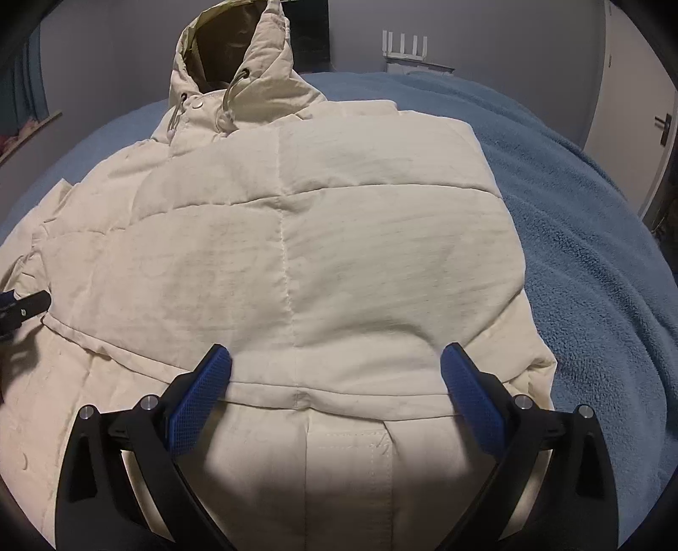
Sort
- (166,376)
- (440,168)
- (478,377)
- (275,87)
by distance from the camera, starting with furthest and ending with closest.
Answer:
1. (275,87)
2. (440,168)
3. (166,376)
4. (478,377)

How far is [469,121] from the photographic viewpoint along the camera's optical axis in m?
0.256

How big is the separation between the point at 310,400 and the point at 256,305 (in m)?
0.046

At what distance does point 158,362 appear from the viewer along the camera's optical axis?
0.099 meters

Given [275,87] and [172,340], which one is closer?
[172,340]

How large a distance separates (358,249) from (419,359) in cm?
5.4

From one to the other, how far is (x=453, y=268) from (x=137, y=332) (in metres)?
0.156

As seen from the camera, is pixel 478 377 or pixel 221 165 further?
pixel 221 165

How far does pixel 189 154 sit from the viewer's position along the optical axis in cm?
17.4

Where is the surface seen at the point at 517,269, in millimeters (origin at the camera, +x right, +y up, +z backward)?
(84, 3, -101)

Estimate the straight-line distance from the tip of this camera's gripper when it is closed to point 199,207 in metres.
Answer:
0.112

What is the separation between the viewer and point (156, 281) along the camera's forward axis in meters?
0.110

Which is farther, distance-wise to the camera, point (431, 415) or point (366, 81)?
point (366, 81)

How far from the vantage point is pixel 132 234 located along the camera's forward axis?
130 mm

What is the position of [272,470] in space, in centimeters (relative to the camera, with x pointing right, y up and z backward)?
(-2.3, -6.9, -7.1)

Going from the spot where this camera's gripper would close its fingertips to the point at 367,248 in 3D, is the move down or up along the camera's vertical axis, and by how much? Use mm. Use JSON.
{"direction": "up", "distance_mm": 49}

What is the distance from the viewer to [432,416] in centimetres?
7.9

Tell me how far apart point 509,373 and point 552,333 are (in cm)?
5.0

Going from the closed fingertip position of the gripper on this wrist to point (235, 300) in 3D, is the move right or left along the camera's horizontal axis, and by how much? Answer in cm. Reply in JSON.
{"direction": "left", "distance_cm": 4.6}

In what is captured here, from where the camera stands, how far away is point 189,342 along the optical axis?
0.101 meters

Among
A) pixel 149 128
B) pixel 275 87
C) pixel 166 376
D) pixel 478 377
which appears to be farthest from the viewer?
pixel 149 128

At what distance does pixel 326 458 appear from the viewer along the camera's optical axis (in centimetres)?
7.4

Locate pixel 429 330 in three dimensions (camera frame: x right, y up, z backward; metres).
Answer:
(0.038, -0.022, -0.100)

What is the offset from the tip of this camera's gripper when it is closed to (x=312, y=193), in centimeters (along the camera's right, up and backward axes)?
(-1.4, 8.0, -0.3)

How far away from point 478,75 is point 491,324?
1733mm

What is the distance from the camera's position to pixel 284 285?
4.37 inches

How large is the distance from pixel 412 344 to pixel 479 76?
1.756 metres
